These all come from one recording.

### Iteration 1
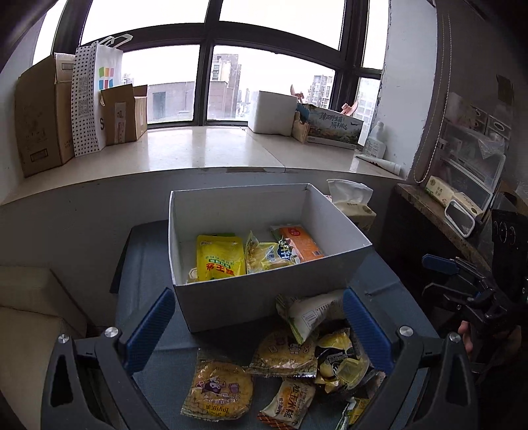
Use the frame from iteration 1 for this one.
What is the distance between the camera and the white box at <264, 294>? 10 in
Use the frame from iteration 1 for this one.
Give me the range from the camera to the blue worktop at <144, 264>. 13 in

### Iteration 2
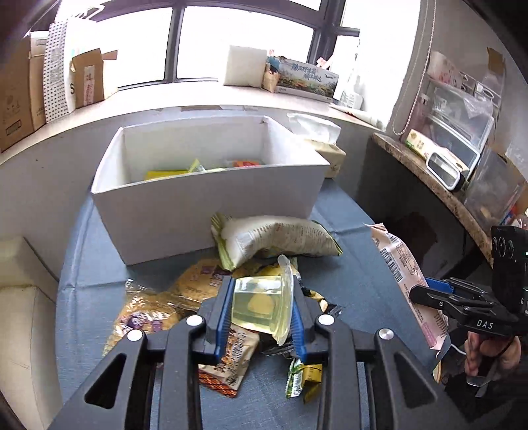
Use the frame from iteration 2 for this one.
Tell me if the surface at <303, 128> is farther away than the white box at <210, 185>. yep
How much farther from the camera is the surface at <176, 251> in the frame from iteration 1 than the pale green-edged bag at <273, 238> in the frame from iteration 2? 3 in

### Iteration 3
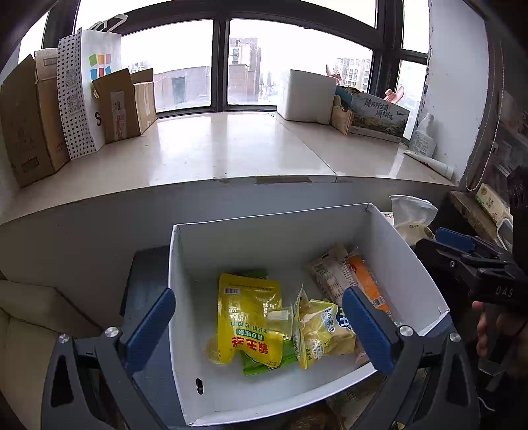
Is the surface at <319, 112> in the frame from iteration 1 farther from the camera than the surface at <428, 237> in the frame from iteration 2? nope

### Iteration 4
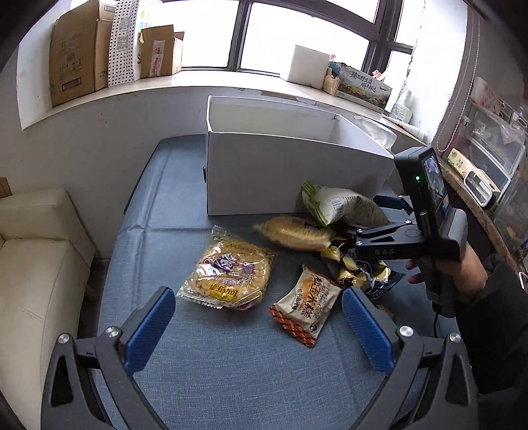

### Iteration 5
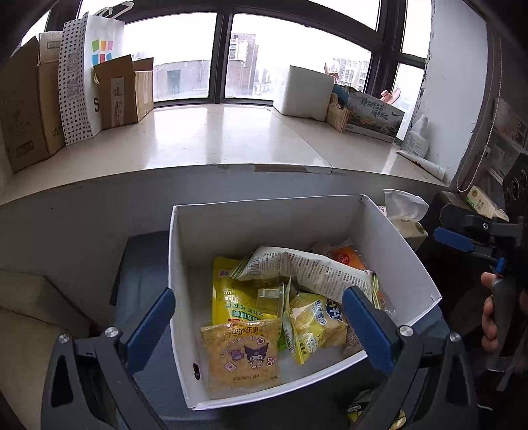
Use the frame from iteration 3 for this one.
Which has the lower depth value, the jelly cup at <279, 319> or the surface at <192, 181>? the jelly cup at <279, 319>
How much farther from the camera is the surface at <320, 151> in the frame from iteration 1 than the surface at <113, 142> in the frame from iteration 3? 9 in

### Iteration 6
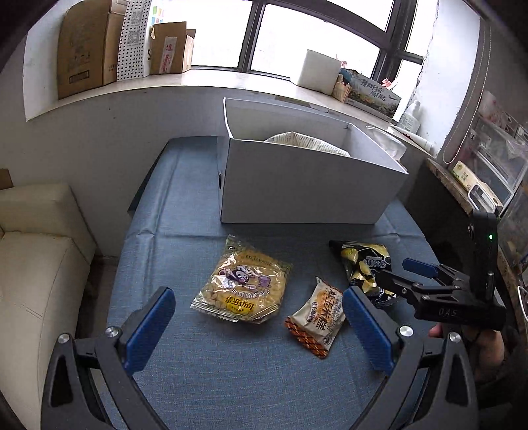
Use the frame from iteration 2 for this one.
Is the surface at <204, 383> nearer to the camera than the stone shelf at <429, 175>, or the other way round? the surface at <204, 383>
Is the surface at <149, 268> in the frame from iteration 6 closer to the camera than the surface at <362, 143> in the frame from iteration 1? yep
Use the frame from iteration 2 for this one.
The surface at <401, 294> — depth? 10 in
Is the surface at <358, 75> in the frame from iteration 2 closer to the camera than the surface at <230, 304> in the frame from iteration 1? nope
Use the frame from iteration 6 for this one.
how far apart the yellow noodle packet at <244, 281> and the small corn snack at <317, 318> 3 in
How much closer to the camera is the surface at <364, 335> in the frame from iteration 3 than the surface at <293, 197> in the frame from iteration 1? 14 in
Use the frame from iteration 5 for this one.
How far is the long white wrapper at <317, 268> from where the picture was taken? 9 in
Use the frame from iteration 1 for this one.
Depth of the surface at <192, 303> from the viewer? 8 in
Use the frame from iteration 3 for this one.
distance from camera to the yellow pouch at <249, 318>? 9 in
